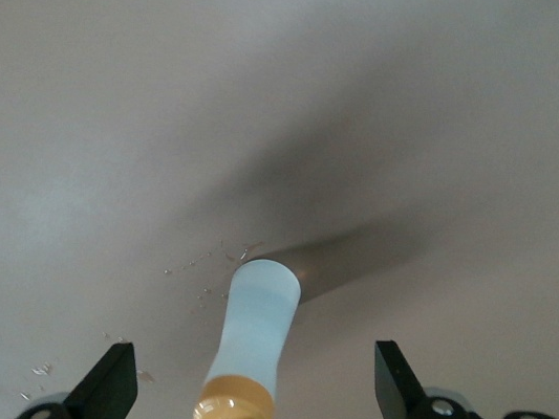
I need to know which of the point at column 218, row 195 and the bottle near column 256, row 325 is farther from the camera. point at column 218, row 195
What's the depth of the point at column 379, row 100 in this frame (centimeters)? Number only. 32.6
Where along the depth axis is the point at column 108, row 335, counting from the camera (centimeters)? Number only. 48.3
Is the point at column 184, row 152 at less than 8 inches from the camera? No
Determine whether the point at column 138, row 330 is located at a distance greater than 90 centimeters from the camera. No
